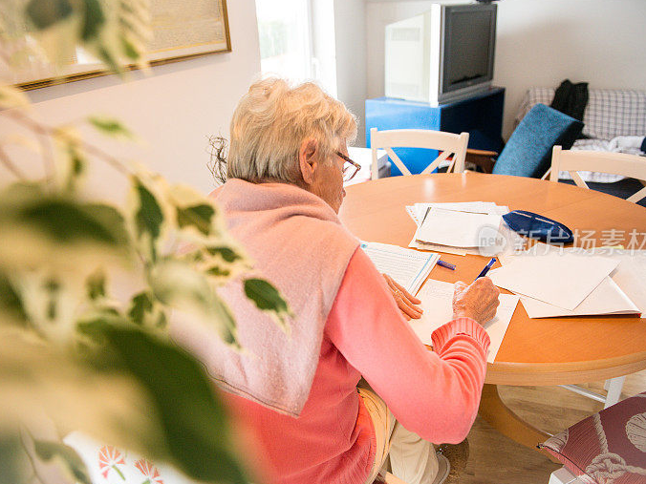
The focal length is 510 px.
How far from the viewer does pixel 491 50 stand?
394cm

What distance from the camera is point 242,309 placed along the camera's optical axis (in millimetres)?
805

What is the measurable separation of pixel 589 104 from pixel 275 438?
3.89m

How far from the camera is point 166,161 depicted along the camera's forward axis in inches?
80.7

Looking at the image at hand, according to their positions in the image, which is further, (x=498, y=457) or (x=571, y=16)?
(x=571, y=16)

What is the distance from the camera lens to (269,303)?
26cm

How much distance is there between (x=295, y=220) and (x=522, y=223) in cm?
90

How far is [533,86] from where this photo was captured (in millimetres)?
4221

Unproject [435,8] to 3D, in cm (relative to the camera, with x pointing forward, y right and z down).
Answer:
(327, 71, -149)

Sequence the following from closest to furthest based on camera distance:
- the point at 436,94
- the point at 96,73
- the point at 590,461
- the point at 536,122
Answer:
1. the point at 590,461
2. the point at 96,73
3. the point at 536,122
4. the point at 436,94

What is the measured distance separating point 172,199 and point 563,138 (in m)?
2.85

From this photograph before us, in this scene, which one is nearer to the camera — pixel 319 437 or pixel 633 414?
pixel 319 437

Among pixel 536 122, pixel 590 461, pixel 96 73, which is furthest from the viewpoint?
pixel 536 122

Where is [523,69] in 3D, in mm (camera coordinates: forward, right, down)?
(4214, 1632, -1413)

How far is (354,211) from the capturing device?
1.71 metres

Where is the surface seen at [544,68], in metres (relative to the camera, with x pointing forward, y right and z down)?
(4.14, 1.77, -1.39)

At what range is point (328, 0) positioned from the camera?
151 inches

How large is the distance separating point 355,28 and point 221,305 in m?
4.46

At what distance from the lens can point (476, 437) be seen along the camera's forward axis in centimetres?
181

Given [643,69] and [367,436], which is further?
[643,69]

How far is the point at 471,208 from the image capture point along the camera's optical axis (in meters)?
1.69

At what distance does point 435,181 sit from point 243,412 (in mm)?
1360

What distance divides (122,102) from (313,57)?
96.0 inches
